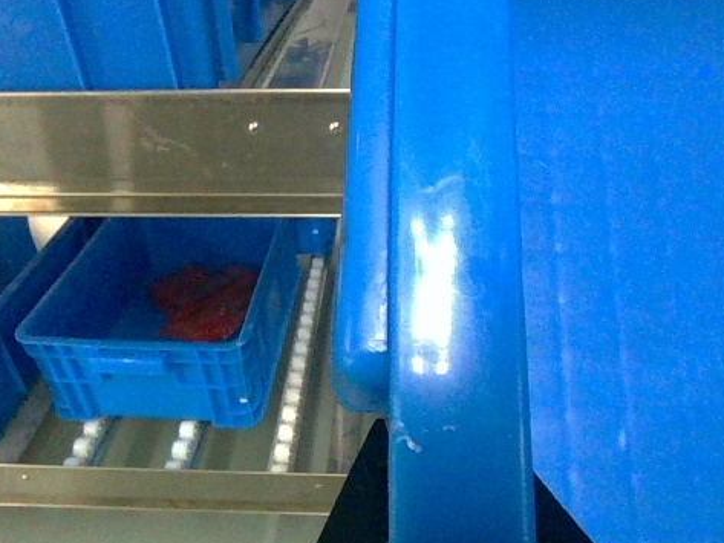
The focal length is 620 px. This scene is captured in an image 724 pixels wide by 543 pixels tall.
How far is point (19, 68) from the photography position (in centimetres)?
43.9

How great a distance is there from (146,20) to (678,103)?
0.325m

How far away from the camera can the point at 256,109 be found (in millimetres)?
448

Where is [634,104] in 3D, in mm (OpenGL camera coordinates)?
(114, 70, -262)

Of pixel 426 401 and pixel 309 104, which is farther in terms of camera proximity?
pixel 309 104

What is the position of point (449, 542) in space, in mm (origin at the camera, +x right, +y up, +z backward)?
(9, -28, -63)

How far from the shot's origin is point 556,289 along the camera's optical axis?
23.5 centimetres

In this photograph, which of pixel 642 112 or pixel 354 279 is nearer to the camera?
pixel 354 279

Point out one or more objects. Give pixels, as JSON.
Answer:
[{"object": "smaller blue bin", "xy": [158, 331]}]

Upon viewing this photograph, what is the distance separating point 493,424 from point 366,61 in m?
0.049

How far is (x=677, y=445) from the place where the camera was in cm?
21.6

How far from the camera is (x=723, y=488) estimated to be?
21.1 centimetres

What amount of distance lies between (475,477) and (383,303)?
0.075 feet

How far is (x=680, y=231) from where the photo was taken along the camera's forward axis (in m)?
0.242

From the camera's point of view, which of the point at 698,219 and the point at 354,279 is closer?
the point at 354,279

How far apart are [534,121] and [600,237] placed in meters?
0.056

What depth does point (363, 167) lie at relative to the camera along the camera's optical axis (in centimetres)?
7.9

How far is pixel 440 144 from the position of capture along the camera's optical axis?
0.249 feet
